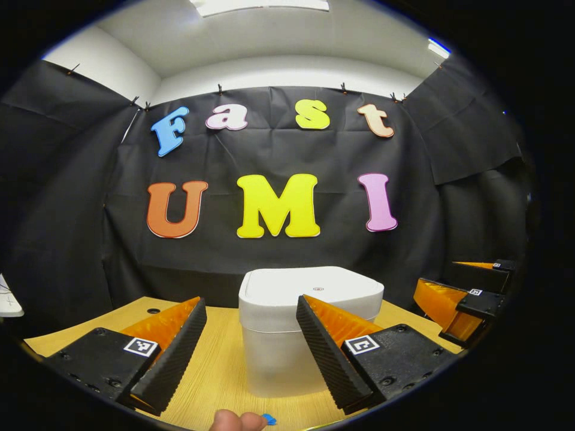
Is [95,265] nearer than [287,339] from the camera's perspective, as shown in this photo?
No

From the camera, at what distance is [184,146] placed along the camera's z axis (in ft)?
2.520

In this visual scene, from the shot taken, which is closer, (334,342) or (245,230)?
(334,342)

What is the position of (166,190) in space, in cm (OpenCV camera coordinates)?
(-52.8, -13.4, 71.8)

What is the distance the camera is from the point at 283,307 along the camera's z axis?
0.590 ft

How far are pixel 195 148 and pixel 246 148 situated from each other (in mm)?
245

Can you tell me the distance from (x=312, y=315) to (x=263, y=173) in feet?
2.410

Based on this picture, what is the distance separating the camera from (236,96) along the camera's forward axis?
0.855 m

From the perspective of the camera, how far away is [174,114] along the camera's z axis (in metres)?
0.788

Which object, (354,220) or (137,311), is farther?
(354,220)

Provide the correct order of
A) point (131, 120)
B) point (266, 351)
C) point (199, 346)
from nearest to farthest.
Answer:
point (266, 351), point (199, 346), point (131, 120)

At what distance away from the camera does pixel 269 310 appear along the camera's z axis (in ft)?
0.584

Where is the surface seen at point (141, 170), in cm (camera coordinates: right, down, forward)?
(-70.2, -26.0, 71.0)

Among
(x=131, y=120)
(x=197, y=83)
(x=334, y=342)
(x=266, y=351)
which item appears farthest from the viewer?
(x=197, y=83)

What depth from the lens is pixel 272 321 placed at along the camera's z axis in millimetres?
177

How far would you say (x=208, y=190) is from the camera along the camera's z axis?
2.456 feet

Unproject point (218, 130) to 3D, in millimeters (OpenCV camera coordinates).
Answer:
(-317, -481, 808)

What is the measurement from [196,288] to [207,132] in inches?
32.33

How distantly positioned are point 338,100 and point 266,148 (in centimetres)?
59.8

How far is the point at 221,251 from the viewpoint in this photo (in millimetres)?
708

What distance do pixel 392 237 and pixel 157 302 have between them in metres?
1.036

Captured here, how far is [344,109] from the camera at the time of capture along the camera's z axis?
2.937 ft

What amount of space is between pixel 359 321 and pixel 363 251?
72.6 centimetres
